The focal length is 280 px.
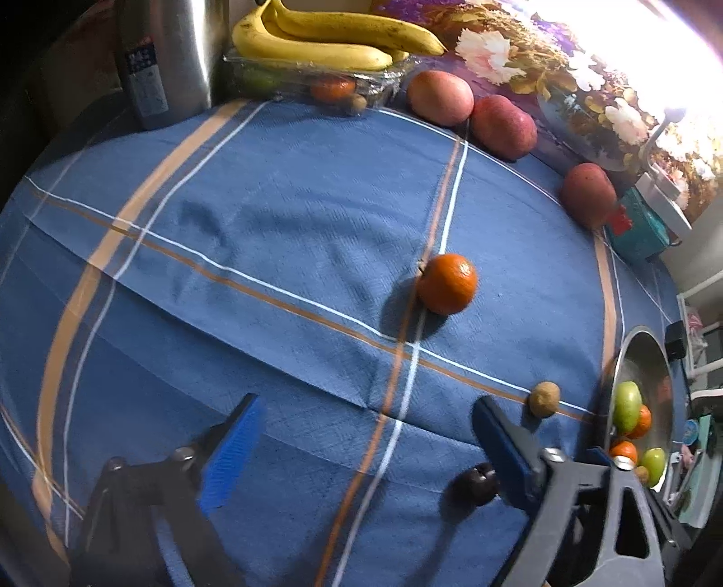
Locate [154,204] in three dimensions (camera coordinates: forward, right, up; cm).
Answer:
(15.0, -15.9, 8.5)

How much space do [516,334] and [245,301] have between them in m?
0.179

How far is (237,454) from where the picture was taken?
76 mm

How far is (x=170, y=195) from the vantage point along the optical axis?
155mm

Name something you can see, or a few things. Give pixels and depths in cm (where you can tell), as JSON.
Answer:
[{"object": "steel bowl", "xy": [651, 348]}, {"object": "brown kiwi", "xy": [543, 398], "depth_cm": 15.0}]

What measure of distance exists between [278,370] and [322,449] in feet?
0.156

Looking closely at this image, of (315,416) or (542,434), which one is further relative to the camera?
(542,434)

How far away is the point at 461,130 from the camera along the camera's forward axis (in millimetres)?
251

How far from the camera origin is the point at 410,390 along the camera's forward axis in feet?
0.486

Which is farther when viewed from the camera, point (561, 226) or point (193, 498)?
point (561, 226)

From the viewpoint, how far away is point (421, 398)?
0.148 meters

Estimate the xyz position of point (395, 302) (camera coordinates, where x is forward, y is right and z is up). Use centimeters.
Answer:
(16.5, 1.7, 0.9)

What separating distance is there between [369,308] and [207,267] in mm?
102

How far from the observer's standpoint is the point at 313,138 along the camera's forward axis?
0.196m

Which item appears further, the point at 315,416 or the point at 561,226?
the point at 561,226

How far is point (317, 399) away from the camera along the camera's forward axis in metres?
0.139

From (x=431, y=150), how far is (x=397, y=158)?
1.63 inches

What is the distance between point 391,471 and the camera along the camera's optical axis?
13.4cm
